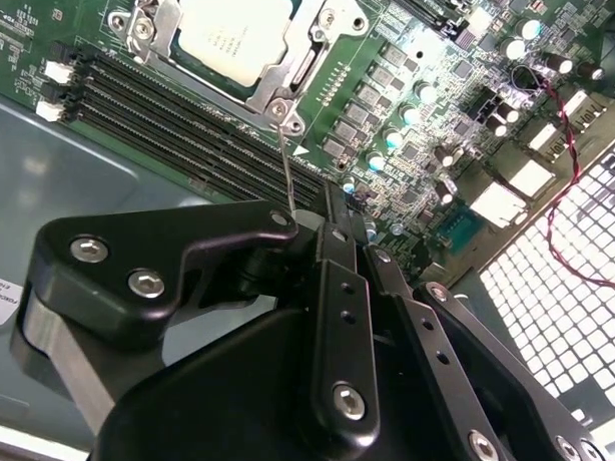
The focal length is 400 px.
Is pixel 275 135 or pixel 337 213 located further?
pixel 275 135

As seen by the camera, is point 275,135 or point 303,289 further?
point 275,135

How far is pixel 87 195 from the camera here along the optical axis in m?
0.181

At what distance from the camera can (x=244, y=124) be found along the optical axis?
204 millimetres

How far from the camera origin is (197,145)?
20.9 cm

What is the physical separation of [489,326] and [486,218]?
62mm

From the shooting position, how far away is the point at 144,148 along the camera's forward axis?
0.689ft

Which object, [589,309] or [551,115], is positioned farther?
[551,115]

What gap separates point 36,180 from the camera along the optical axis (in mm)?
171

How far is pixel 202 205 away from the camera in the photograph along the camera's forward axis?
0.319 ft

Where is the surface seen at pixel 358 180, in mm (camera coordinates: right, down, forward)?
(28, -27, 219)

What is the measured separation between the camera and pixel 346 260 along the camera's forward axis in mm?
109

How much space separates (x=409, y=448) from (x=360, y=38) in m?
0.170

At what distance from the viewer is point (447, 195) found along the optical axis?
210mm

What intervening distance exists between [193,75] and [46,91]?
0.218 feet

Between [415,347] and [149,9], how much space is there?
176 millimetres

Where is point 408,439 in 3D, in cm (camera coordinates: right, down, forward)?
(1.8, 3.7, 6.9)
